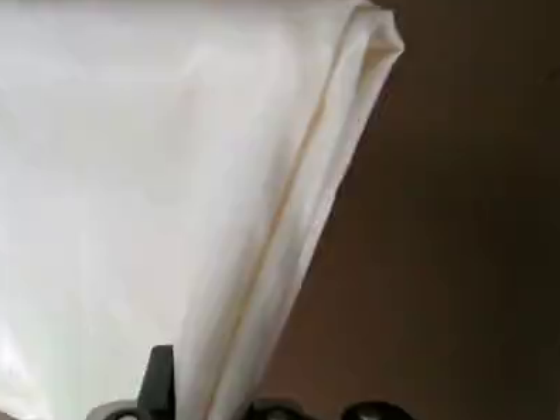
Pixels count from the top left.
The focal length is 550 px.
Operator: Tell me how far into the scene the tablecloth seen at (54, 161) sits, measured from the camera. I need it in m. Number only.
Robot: 0.219
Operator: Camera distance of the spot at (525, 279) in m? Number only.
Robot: 0.198
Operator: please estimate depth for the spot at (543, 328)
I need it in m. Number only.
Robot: 0.203
